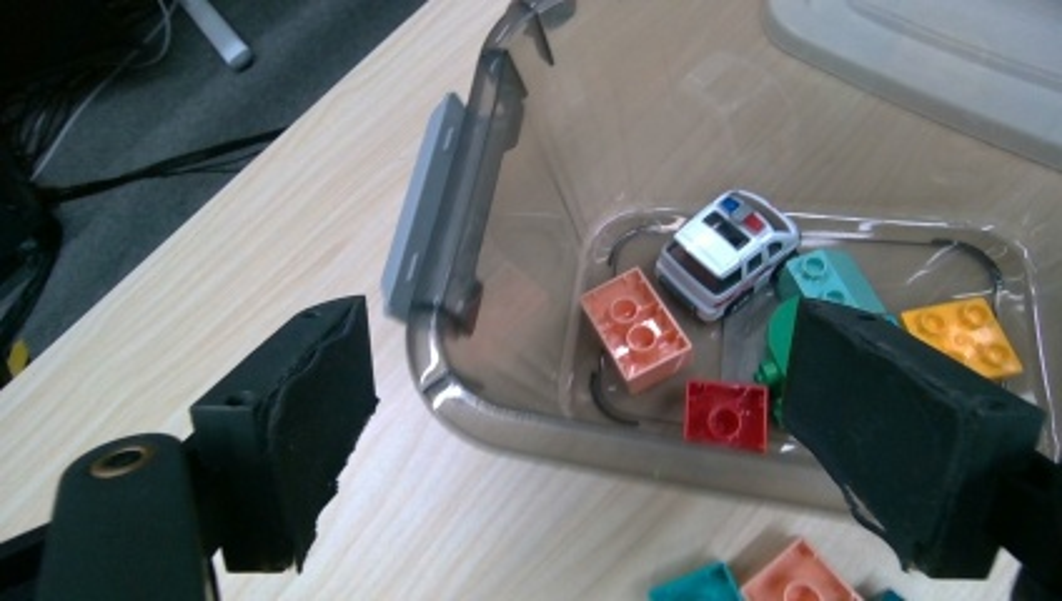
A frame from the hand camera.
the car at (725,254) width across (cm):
5.7
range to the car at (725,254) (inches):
8.9
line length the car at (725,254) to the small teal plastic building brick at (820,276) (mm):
39
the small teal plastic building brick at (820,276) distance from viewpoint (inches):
8.8
